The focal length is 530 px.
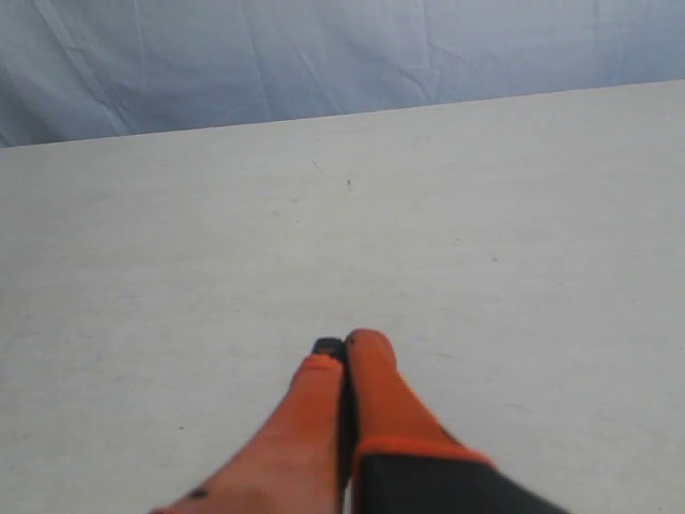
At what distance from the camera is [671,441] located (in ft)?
0.714

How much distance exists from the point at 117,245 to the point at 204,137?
0.553 feet

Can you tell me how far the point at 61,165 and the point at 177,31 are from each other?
0.186 metres

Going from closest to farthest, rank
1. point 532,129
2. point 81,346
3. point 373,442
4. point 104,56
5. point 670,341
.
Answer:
point 373,442 < point 670,341 < point 81,346 < point 532,129 < point 104,56

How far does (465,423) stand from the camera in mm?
245

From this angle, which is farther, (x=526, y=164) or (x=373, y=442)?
(x=526, y=164)

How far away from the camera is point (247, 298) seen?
0.348 meters

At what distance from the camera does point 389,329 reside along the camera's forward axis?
303 mm

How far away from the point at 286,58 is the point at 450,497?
563 millimetres

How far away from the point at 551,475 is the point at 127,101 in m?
0.599

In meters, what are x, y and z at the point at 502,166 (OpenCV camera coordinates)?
(0.128, -0.054, 0.420)

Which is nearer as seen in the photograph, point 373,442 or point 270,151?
point 373,442

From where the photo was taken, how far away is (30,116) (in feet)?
2.200

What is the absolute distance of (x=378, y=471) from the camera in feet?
0.226

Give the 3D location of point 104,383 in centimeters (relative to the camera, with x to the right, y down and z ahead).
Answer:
(-14.0, 8.8, 31.3)

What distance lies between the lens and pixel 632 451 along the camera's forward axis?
0.218 m

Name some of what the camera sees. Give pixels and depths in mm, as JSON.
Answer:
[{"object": "bare table", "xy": [322, 214], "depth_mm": 408}, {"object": "wrinkled pale blue cloth", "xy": [269, 55], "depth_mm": 574}]

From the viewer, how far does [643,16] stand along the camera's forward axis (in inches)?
19.51
